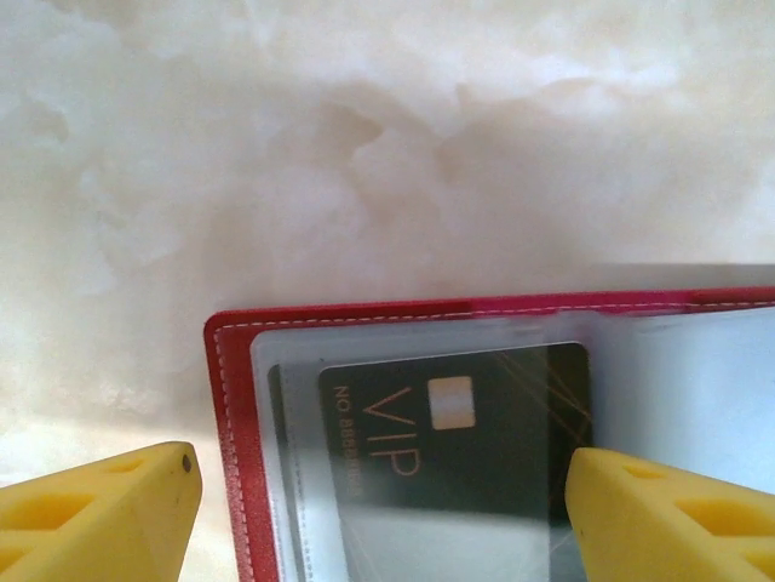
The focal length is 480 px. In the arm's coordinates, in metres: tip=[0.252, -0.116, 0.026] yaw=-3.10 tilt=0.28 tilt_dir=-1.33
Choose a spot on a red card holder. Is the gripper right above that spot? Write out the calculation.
Red card holder: at (230, 330)
Going straight down, the gripper lands at: (385, 454)
Error right in the image ≈ -0.035 m
Error up in the image ≈ 0.023 m
Image right, in the arm's axes = (cos(yaw), sin(yaw)) = (cos(-3.10), sin(-3.10)) = (-0.999, -0.042)
Image up, in the arm's axes = (-sin(yaw), cos(yaw)) = (0.042, -0.999)
Move = error right * image right + error up * image up = -0.035 * (-0.999, -0.042) + 0.023 * (0.042, -0.999) = (0.036, -0.022) m
Goal = tip + move = (0.252, -0.116) + (0.036, -0.022) = (0.288, -0.138) m
Distance to move = sqrt(0.036^2 + (-0.022)^2) = 0.042 m
Lined up (within 0.02 m)? 0.042 >= 0.02, so no
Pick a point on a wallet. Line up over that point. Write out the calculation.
Wallet: at (400, 437)
Going straight down, the gripper lands at: (385, 454)
Error right in the image ≈ 0.003 m
Error up in the image ≈ 0.004 m
Image right, in the arm's axes = (cos(yaw), sin(yaw)) = (cos(-3.10), sin(-3.10)) = (-0.999, -0.042)
Image up, in the arm's axes = (-sin(yaw), cos(yaw)) = (0.042, -0.999)
Move = error right * image right + error up * image up = 0.003 * (-0.999, -0.042) + 0.004 * (0.042, -0.999) = (-0.003, -0.004) m
Goal = tip + move = (0.252, -0.116) + (-0.003, -0.004) = (0.249, -0.120) m
Distance to move = sqrt((-0.003)^2 + (-0.004)^2) = 0.005 m
Already lined up (within 0.02 m)? 0.005 < 0.02, so yes
